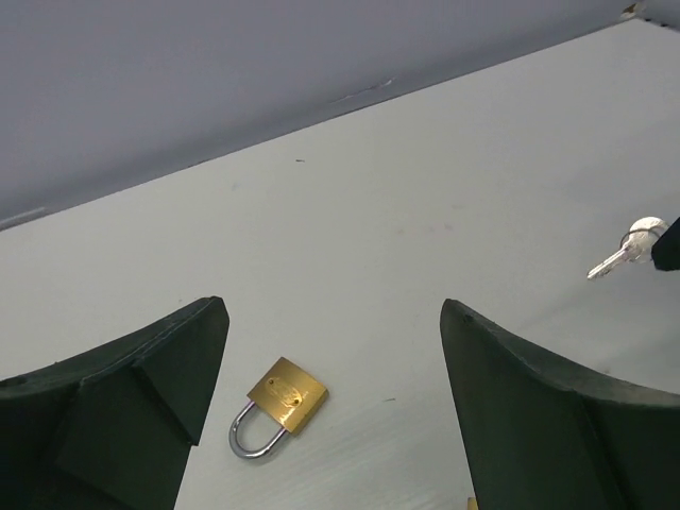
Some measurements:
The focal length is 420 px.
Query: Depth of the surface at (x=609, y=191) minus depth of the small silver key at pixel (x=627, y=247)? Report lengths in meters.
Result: Roughly 0.191 meters farther from the camera.
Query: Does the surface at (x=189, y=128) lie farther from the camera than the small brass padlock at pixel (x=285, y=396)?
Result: Yes
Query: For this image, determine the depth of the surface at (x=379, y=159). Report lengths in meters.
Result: The depth is 0.492 meters.
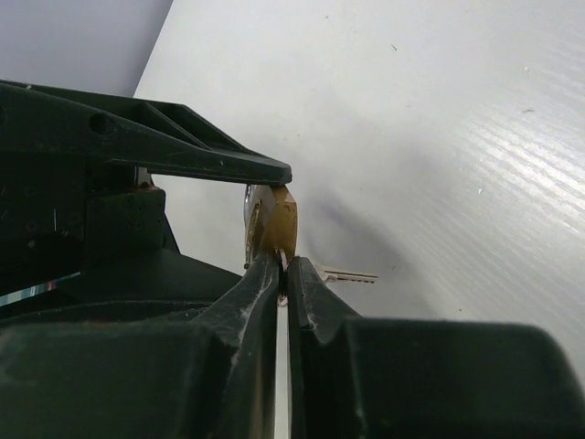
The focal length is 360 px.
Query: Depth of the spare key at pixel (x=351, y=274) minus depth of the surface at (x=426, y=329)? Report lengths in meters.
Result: Roughly 0.212 meters farther from the camera.
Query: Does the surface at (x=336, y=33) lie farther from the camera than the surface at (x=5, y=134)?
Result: Yes
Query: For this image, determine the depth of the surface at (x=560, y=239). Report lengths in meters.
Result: The depth is 0.168 meters.
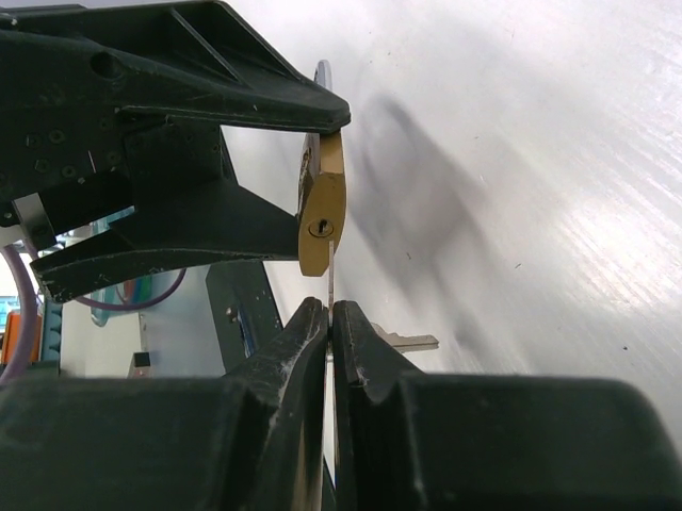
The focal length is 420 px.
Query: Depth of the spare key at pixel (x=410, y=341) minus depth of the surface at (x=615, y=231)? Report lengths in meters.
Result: Roughly 0.070 meters farther from the camera.
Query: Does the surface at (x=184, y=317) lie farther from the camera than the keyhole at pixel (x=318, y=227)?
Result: Yes
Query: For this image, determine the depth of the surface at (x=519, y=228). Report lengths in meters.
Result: The depth is 0.166 meters.
